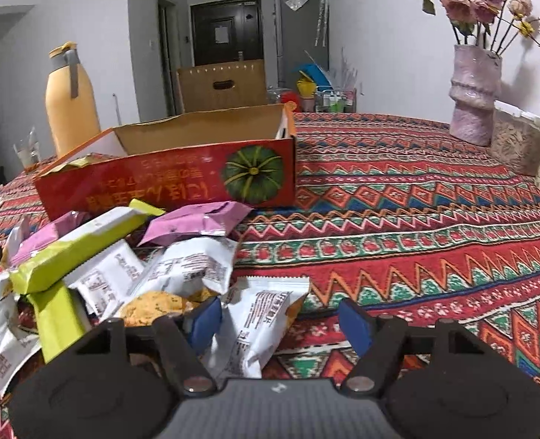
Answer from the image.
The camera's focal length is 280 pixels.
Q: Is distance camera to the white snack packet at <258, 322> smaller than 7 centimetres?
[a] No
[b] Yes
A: [a]
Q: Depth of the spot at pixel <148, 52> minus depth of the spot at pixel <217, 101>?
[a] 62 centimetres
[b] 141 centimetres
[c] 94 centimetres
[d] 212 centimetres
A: [b]
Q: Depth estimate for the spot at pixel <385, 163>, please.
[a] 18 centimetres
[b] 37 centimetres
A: [b]
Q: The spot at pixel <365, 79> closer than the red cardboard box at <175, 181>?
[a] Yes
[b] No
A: [b]
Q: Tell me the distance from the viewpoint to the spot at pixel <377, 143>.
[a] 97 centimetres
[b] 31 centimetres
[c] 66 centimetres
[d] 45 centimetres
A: [d]
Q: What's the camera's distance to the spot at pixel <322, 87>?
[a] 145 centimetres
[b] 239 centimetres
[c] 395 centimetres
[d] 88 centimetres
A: [b]
